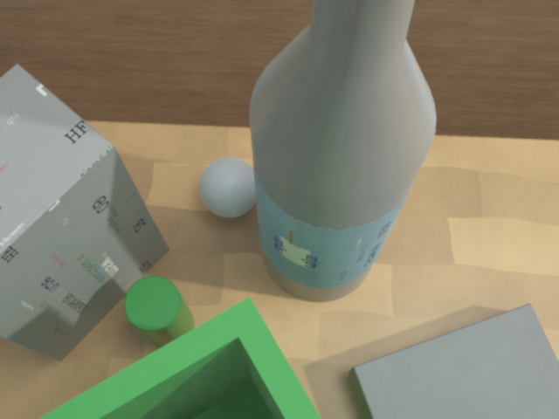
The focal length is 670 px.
Prompt: How far back from the lens is the ball at [228, 187], in centimeters?
Response: 42.2

Prompt: The cylinder at [158, 310] — depth, in centimeters?
Response: 36.7

Prompt: For this photo, is the surface at [83, 211] or the surface at [438, 362] closer to the camera?
Response: surface at [83, 211]

Prompt: The surface at [305, 68] — depth, in centimeters?
Response: 22.9

Prompt: Depth reading at the surface at [515, 319], in centimeters?
Response: 40.3

Prompt: Say the depth of the surface at [289, 410]. Report lengths in centimeters.
Response: 24.9

Prompt: Give me the depth of the surface at [93, 286]. Report lengths in centimeters.
Response: 38.3

Prompt: How far is the surface at [411, 390] from me, looking through this camera, in centimeters?
Response: 38.9

